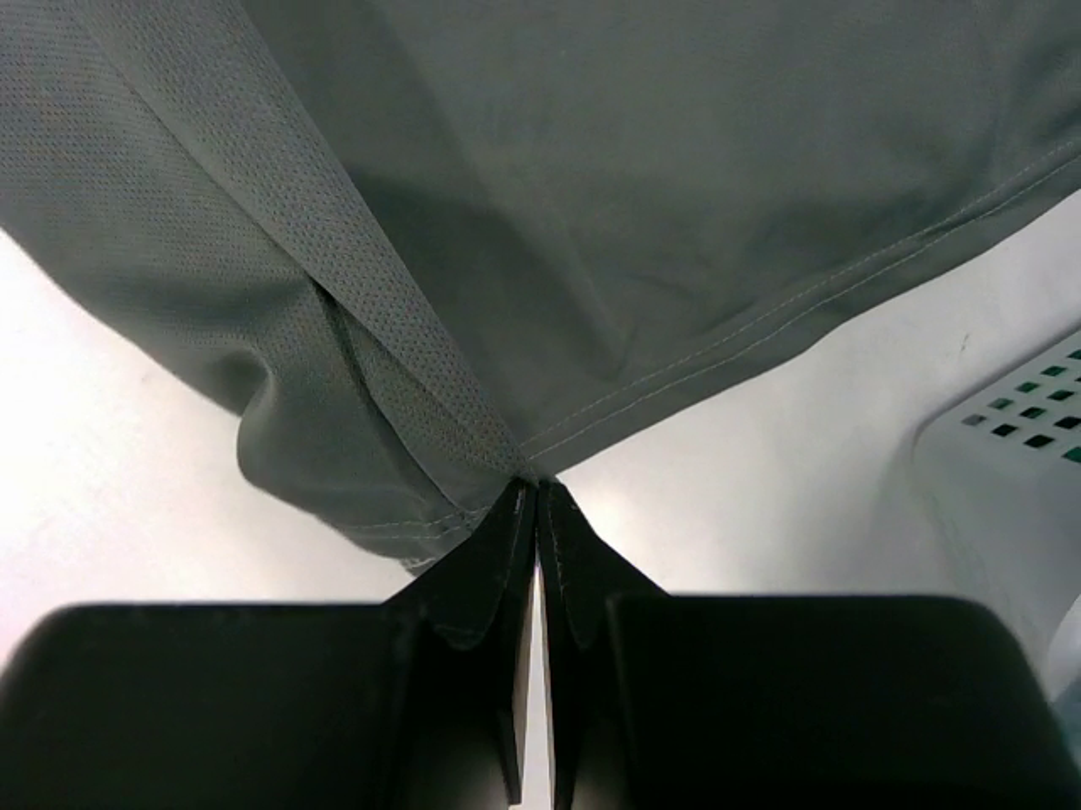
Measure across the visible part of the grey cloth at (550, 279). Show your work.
Real span ≈ 25.8 cm
Edge pixels: (56, 279), (928, 279)
Span in the image = 928 - 56 = 872 px
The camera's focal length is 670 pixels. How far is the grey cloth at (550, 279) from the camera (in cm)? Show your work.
Depth = focal length · real span / span in the image = 670 · 25.8 / 872 = 19.8 cm
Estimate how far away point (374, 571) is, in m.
0.228
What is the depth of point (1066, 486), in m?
0.179
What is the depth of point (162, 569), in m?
0.212
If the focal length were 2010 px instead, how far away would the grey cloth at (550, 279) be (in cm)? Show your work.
Depth = focal length · real span / span in the image = 2010 · 25.8 / 872 = 59.5 cm
